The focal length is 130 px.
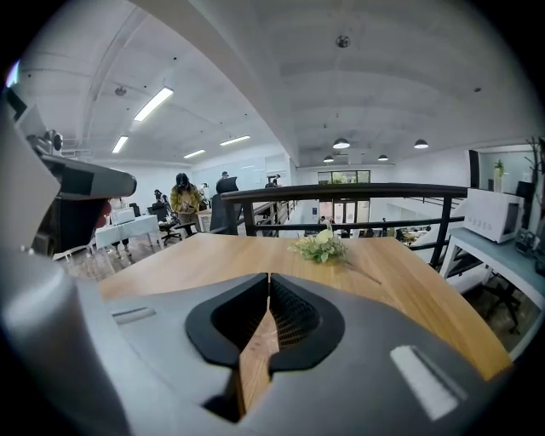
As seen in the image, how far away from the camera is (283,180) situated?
5.603 m

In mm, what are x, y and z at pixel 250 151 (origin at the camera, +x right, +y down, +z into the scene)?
(-938, -2862, 5532)

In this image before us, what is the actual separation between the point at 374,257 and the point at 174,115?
551.9 centimetres

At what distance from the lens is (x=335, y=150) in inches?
233.86

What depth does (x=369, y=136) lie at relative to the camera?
5102 millimetres

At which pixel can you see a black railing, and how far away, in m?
(341, 195), 0.668 m

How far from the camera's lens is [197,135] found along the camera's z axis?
4.846 meters

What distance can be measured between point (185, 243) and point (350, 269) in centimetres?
86.0

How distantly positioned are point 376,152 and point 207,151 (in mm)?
8791

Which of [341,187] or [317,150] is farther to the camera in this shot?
[317,150]

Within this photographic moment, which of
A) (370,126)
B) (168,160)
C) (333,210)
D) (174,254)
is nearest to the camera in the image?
(174,254)

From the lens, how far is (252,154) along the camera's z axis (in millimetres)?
5562

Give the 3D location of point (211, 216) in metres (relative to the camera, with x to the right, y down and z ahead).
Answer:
(-0.757, 0.040, 1.551)

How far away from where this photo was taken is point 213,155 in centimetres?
589.1

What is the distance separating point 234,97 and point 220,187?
3.436 meters

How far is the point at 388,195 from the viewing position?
23.01 inches

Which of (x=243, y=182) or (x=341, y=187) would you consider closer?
(x=341, y=187)

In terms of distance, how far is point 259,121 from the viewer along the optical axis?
4.537m
